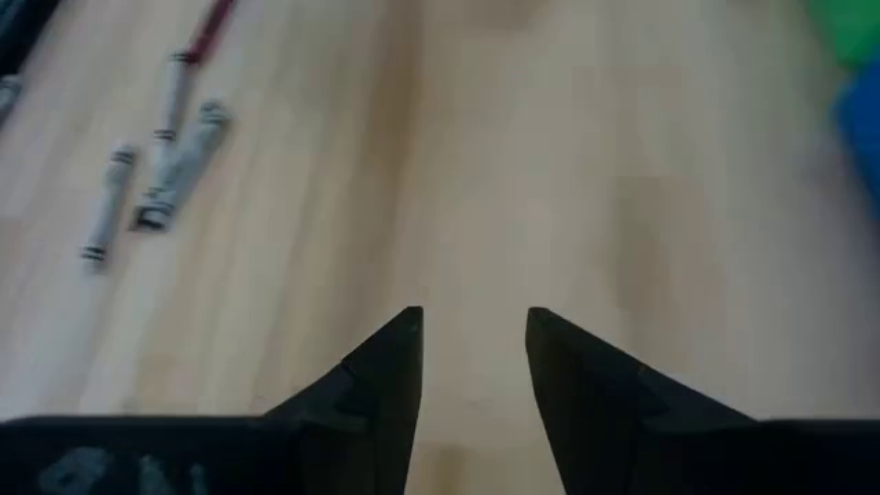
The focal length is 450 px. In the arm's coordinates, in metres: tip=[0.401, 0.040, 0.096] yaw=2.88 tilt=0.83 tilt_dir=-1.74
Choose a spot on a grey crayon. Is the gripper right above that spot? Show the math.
Grey crayon: pixel (124, 157)
Going straight down, the gripper lands at: (488, 395)
Error right in the picture ≈ -0.203 m
Error up in the picture ≈ 0.133 m
Picture right, in the arm's axes = (cos(yaw), sin(yaw)) = (cos(2.88), sin(2.88)) = (-0.966, 0.259)
Picture up, in the arm's axes = (-sin(yaw), cos(yaw)) = (-0.259, -0.966)
Move = error right × picture right + error up × picture up = -0.203 × (-0.966, 0.259) + 0.133 × (-0.259, -0.966) = (0.162, -0.181) m
New position = tip + move = (0.401, 0.040) + (0.162, -0.181) = (0.563, -0.141) m
Distance to move = √(0.162² + (-0.181)²) = 0.243 m
Lined up (within 0.02 m)? 0.243 ≥ 0.02, so no
